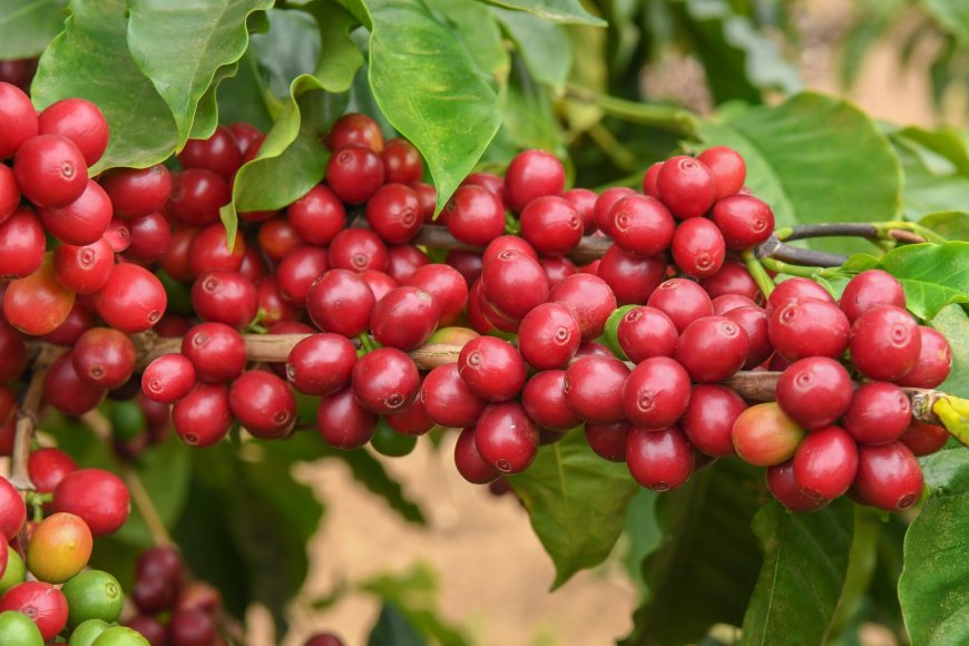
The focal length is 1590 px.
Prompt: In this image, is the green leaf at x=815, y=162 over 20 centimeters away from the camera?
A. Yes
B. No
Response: A

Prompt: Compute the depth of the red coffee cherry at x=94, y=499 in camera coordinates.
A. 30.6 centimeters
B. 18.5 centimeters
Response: A

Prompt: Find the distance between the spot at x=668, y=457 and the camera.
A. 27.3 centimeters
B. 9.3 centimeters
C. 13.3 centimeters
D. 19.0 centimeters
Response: A

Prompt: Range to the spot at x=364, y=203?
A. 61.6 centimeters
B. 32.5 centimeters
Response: B

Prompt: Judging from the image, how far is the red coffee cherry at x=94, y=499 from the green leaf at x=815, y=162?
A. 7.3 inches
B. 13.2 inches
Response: A

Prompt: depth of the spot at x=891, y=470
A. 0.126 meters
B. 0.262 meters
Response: B

